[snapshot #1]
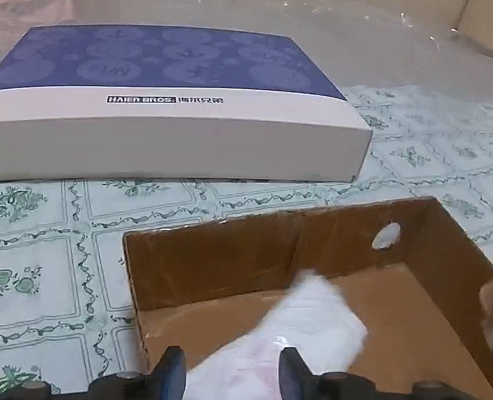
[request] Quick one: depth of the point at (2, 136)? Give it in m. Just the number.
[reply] 0.304
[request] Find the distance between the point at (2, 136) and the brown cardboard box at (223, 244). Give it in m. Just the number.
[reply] 0.207
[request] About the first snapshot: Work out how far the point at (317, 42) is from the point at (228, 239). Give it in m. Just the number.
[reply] 0.654
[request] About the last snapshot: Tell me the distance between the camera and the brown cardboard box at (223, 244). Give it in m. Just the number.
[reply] 0.239
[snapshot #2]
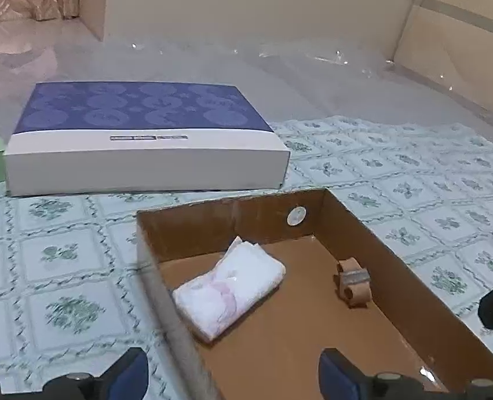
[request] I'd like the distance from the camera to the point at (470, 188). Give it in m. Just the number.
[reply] 0.723
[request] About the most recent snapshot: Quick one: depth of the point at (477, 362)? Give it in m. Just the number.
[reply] 0.300
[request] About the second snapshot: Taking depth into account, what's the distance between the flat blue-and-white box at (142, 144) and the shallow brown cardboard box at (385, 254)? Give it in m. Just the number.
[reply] 0.304
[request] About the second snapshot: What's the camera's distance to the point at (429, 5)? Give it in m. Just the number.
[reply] 1.580
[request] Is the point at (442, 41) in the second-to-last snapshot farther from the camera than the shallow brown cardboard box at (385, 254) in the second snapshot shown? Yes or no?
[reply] yes
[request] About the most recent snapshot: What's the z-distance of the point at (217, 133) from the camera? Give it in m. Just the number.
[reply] 0.566
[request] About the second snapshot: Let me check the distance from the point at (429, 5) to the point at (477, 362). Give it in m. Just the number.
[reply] 1.701
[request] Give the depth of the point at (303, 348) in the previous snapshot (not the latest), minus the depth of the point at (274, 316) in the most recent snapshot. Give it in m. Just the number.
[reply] -0.162
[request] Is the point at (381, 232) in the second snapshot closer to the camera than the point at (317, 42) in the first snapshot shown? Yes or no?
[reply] yes
